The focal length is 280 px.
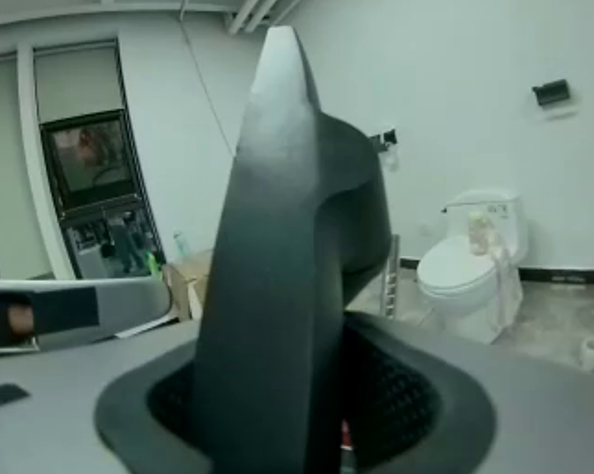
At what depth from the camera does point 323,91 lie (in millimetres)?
2152

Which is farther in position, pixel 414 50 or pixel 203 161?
pixel 203 161

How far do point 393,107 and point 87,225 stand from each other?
2.532 metres

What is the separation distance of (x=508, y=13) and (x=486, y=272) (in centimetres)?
130.5

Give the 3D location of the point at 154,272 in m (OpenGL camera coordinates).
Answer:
(-1.151, -0.317, -2.169)

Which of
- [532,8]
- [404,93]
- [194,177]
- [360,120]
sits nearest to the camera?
[532,8]

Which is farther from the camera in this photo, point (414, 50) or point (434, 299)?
point (414, 50)

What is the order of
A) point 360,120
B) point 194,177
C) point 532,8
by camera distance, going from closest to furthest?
point 532,8 < point 360,120 < point 194,177

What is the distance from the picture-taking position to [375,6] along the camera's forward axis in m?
1.449

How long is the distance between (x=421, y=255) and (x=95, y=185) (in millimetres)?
2642

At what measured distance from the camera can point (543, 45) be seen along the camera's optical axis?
87.5cm

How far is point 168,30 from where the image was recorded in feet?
6.249

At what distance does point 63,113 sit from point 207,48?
138.0 cm

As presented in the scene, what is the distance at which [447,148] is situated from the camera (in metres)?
1.545

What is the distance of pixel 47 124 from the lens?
1650 millimetres

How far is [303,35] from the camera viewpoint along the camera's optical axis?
206.6 centimetres

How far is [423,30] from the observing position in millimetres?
1302

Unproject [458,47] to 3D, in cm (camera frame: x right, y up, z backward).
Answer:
(93.9, 104.0, -120.3)

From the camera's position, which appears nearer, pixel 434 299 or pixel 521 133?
pixel 434 299

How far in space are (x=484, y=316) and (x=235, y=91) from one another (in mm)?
2494

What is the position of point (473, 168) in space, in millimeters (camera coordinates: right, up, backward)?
(1064, 371, -1470)

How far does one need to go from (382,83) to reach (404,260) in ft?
4.504

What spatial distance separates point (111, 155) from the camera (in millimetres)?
1996
